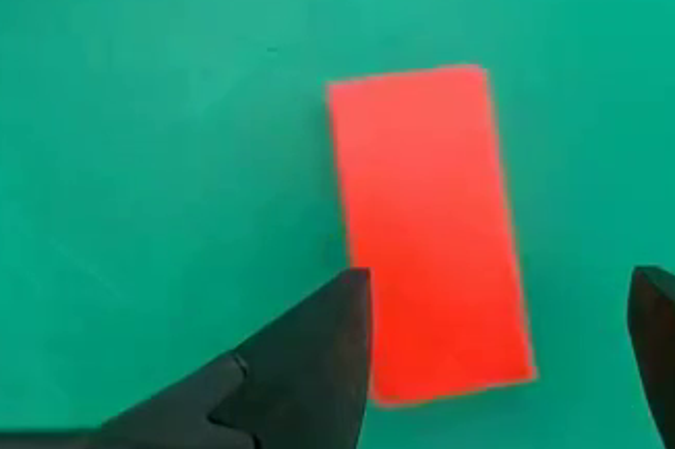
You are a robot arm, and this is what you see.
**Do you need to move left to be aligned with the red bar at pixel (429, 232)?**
yes

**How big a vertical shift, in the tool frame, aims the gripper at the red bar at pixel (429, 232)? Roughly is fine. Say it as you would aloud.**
six millimetres up

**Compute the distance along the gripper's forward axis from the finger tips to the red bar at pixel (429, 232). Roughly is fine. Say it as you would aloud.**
eleven millimetres

